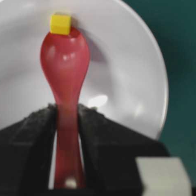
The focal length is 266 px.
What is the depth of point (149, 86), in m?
0.190
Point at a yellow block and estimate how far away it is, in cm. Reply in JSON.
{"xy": [60, 24], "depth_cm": 18.9}
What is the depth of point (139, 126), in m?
0.199
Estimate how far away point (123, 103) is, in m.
0.216
